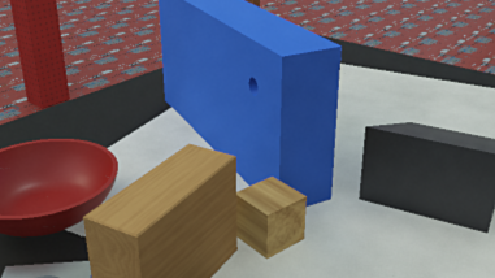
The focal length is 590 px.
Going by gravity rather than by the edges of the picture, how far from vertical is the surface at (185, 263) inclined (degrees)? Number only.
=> 0
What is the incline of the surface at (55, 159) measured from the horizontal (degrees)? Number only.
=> 58
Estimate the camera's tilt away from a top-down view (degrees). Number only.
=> 63
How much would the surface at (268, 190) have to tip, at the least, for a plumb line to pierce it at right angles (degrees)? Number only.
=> 0
